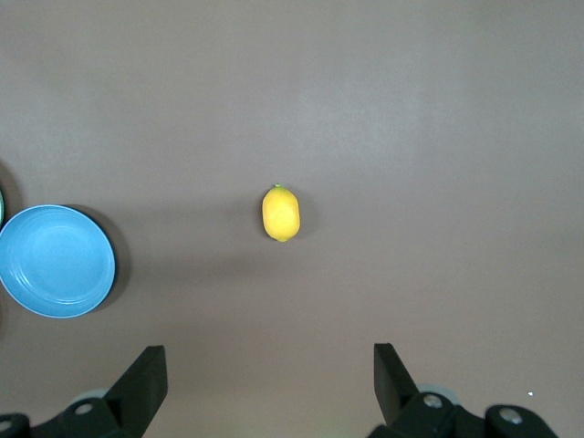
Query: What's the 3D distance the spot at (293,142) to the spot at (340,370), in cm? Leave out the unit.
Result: 42.3
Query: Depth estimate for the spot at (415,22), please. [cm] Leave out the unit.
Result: 55.6
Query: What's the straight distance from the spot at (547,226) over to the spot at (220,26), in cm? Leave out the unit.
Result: 64.7
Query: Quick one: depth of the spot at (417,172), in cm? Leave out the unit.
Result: 59.5
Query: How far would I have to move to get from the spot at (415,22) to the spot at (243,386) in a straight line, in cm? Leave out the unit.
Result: 69.6
